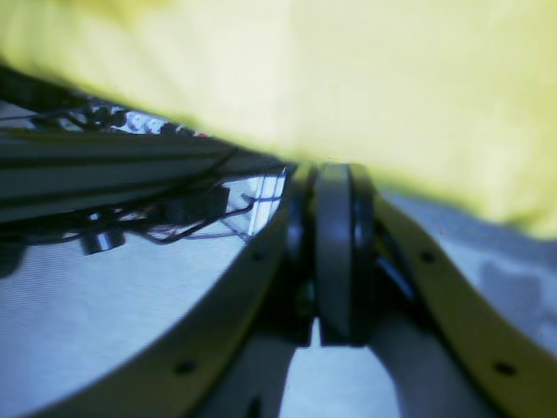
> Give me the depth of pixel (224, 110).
Approximately 0.251 m.
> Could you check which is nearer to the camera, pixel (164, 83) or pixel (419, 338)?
Pixel (419, 338).
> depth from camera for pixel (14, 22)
Approximately 0.281 m.
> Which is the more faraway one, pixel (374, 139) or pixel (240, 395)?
Pixel (374, 139).
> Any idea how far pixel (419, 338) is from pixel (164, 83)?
Approximately 0.227 m.
